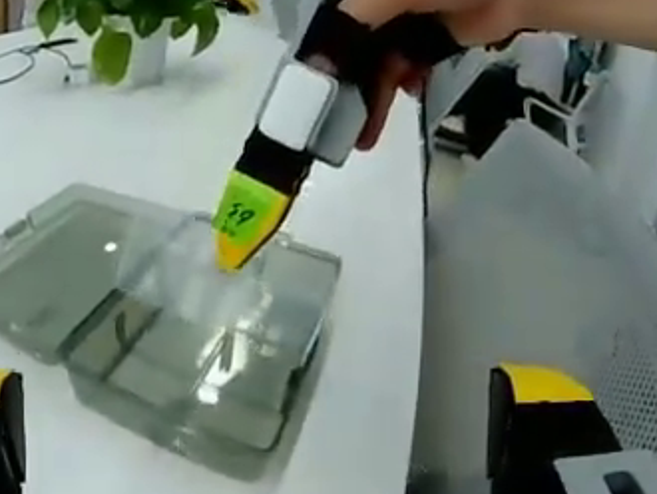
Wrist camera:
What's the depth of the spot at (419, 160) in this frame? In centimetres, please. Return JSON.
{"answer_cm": 64.4}
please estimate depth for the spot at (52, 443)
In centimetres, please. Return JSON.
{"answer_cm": 17.2}
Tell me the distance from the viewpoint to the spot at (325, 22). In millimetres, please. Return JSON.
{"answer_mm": 153}
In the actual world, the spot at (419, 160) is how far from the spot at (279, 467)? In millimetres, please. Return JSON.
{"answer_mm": 532}
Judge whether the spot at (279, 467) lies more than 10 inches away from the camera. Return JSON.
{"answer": false}
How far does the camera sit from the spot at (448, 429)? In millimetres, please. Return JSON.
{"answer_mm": 251}
